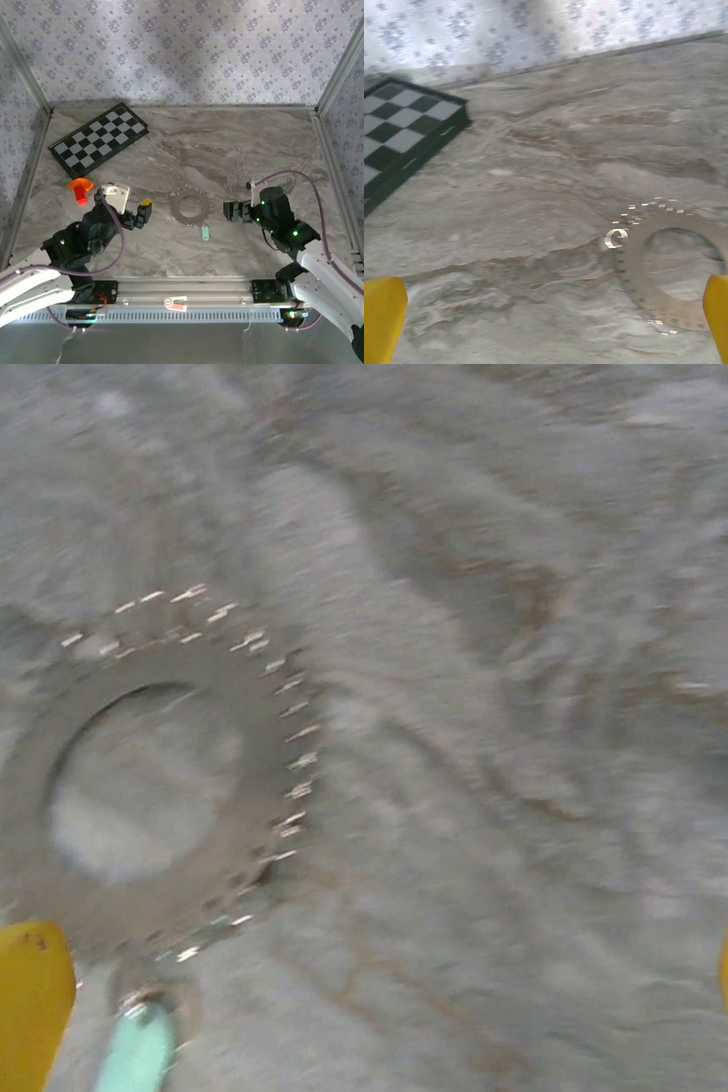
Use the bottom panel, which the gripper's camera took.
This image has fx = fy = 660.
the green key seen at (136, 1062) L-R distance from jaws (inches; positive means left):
3.3
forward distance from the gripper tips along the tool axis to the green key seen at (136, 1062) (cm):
7.3
